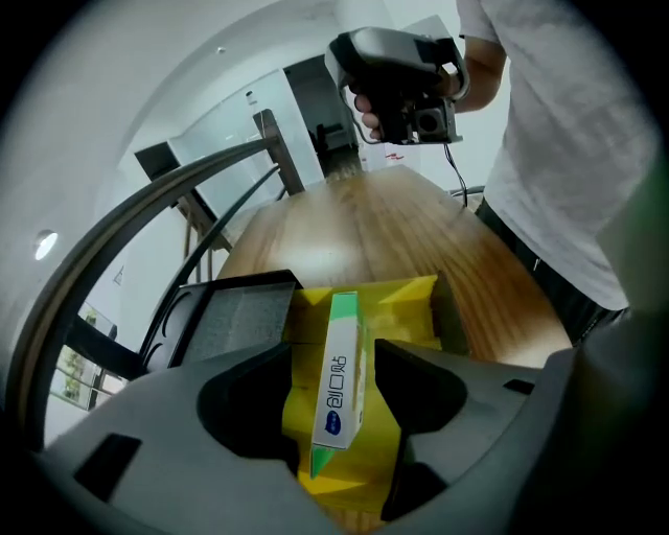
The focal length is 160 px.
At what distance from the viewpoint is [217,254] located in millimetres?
2570

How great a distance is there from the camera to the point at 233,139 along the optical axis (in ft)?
9.30

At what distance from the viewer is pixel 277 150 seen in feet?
4.46

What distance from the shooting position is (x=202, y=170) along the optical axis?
358 mm

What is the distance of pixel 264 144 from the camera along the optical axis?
0.86 m

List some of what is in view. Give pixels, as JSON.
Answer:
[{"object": "small package", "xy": [341, 376]}, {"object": "yellow container", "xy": [404, 308]}, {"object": "black tray", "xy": [234, 313]}]

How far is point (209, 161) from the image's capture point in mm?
383
